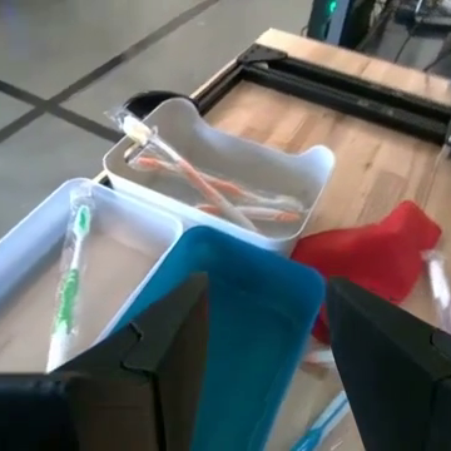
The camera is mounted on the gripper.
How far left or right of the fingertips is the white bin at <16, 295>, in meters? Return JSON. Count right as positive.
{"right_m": -0.203}
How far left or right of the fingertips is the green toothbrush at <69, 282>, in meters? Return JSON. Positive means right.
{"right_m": -0.153}
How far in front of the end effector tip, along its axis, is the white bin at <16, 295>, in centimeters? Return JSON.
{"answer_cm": 22.1}
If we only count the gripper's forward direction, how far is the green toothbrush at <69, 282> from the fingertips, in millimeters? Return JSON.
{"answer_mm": 220}
